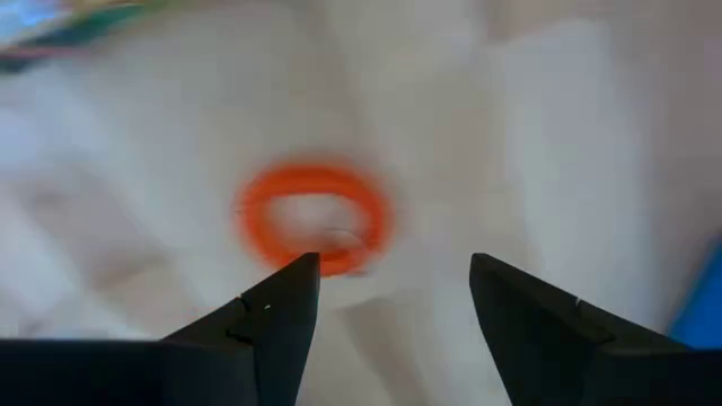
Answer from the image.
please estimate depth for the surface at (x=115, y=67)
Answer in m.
0.112 m or so.
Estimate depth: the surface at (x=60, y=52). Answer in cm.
11.0 cm from the camera.
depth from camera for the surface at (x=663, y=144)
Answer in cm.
12.4 cm, roughly.
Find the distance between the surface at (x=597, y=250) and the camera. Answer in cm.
About 14.5 cm from the camera.
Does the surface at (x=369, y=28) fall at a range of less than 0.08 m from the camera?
no
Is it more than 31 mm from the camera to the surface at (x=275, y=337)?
yes
